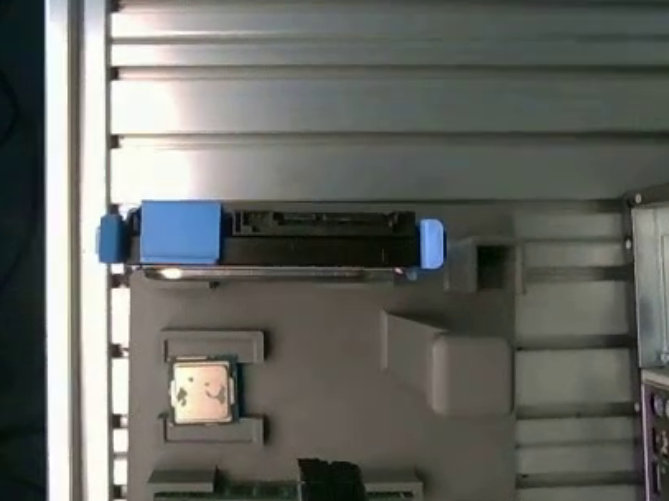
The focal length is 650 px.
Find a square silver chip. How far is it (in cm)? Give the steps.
Position in the image: (203, 384)
Opposite edges: (170, 393), (234, 391)
Size in pixels = sqrt((234 - 170)**2 + (393 - 391)**2) = 64 px
True size ~ 3.4 cm
Distance = focal length * true size / size in pixels = 650 * 3.4 / 64 = 34.5 cm
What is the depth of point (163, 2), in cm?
37.7
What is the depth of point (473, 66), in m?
0.381
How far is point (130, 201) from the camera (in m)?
0.373
